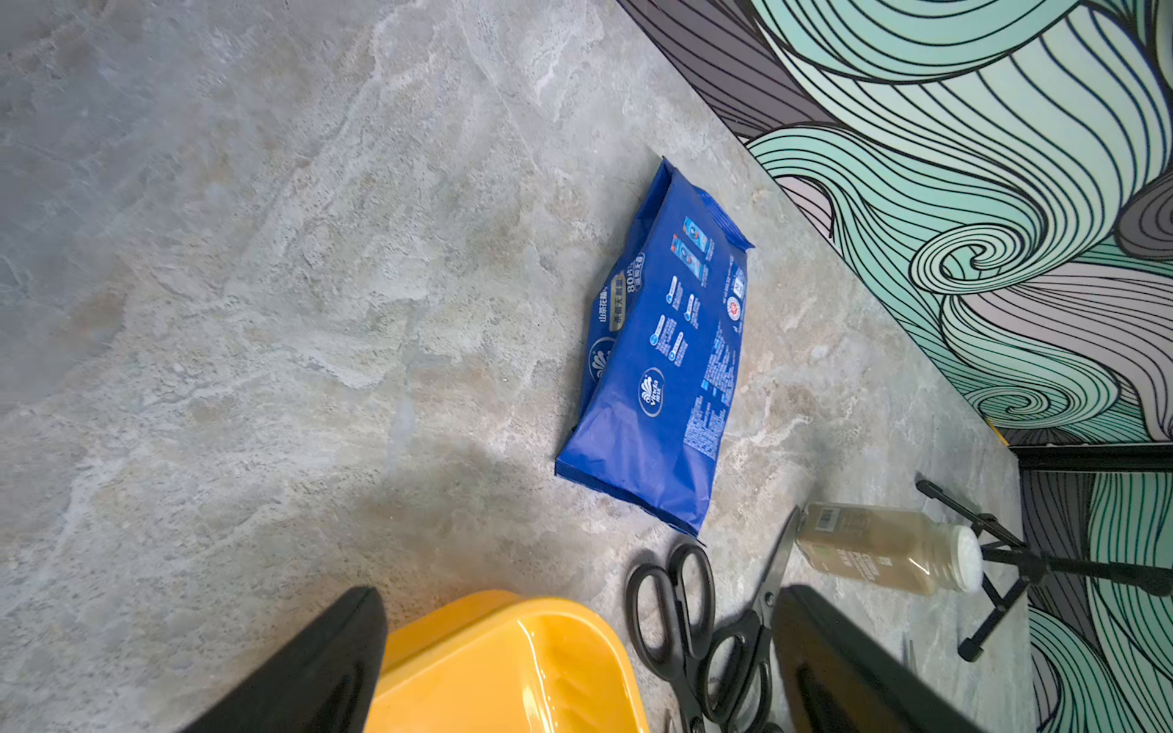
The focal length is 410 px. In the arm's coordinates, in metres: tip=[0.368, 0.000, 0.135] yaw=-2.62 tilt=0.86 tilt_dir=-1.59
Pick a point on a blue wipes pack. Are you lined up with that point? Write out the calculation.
Blue wipes pack: pixel (641, 449)
Spot straight below the gripper: (444, 540)
Offset right in the picture ≈ 0.106 m
Offset up in the picture ≈ 0.044 m
Picture right, in the arm's axes = (cos(yaw), sin(yaw)) = (cos(-2.62), sin(-2.62)) = (-0.867, -0.498)
Picture up, in the arm's axes = (-sin(yaw), cos(yaw)) = (0.498, -0.867)
Move = offset right · picture right + offset up · picture up = 0.106 · (-0.867, -0.498) + 0.044 · (0.498, -0.867) = (-0.070, -0.091) m
Goal = tip + move = (0.368, 0.000) + (-0.070, -0.091) = (0.298, -0.091) m
Distance to move = √((-0.070)² + (-0.091)²) = 0.115 m
Lined up (within 0.02 m)? 0.115 ≥ 0.02, so no
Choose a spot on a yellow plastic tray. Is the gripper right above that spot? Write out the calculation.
Yellow plastic tray: pixel (503, 663)
Spot straight below the gripper: (444, 540)
Offset right in the picture ≈ 0.032 m
Offset up in the picture ≈ -0.055 m
Picture right, in the arm's axes = (cos(yaw), sin(yaw)) = (cos(-2.62), sin(-2.62)) = (-0.867, -0.498)
Picture up, in the arm's axes = (-sin(yaw), cos(yaw)) = (0.498, -0.867)
Move = offset right · picture right + offset up · picture up = 0.032 · (-0.867, -0.498) + (-0.055) · (0.498, -0.867) = (-0.055, 0.032) m
Goal = tip + move = (0.368, 0.000) + (-0.055, 0.032) = (0.313, 0.032) m
Distance to move = √((-0.055)² + 0.032²) = 0.064 m
Lined up (within 0.02 m)? 0.064 ≥ 0.02, so no
